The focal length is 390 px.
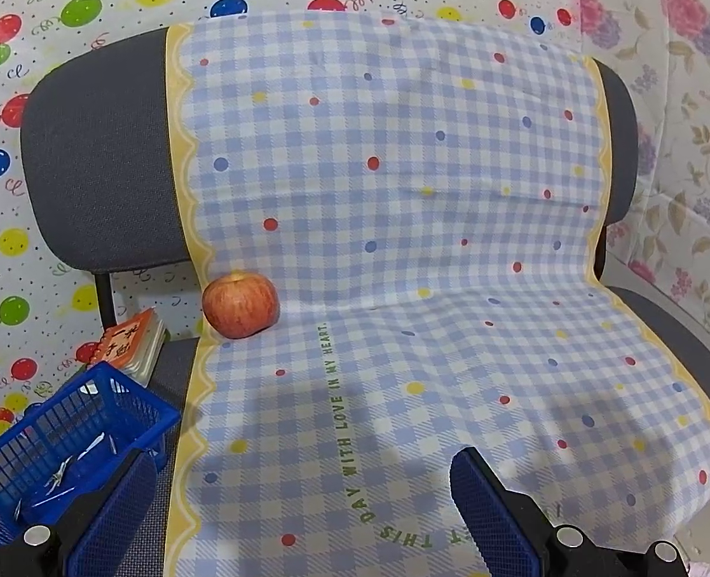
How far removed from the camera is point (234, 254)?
0.42 metres

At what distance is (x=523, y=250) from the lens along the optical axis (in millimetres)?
514

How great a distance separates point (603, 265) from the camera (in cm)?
55.9

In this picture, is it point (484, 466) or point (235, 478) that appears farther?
point (235, 478)

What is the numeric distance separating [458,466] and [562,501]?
8.05 inches

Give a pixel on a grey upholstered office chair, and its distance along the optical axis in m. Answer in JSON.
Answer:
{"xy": [95, 169], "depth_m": 0.338}

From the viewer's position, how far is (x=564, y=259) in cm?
53.4

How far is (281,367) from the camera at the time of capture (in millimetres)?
366

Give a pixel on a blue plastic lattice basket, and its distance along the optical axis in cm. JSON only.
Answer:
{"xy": [69, 448], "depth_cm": 24.1}

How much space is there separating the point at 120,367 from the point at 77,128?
26.7 centimetres

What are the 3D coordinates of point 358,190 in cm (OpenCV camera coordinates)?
(0.5, -10.5, 41.2)

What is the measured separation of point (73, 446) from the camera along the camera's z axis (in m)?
0.24

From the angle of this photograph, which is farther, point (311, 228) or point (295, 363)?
point (311, 228)

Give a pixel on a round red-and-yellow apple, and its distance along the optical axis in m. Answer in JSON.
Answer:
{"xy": [241, 312], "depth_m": 0.388}

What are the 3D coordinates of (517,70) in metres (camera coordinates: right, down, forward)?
(0.216, -0.286, 0.420)

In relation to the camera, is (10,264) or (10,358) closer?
(10,264)

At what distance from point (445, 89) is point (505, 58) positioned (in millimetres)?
115

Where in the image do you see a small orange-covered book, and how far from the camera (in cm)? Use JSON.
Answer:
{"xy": [129, 344], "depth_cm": 35.1}

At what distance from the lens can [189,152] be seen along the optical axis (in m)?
0.36

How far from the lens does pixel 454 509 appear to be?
0.731 feet

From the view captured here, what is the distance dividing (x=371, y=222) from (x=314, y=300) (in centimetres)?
11.4
